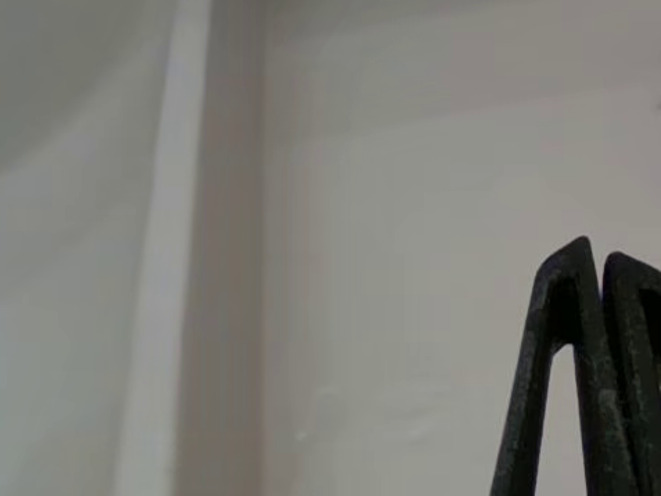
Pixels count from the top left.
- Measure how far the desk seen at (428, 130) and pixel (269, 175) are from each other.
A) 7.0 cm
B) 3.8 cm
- A
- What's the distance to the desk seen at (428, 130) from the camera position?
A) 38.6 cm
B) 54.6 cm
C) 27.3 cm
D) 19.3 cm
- A
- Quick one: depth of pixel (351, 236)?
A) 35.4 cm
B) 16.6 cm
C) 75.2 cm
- A
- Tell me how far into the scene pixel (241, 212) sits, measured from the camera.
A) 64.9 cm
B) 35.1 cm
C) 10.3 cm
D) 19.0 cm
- B
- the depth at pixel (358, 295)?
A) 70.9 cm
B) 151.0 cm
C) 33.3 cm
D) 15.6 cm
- C
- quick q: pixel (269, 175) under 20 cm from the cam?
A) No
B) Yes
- A
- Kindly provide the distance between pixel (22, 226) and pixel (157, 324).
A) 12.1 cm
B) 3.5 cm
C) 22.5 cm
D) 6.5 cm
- C
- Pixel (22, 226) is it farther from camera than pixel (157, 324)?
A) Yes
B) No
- A
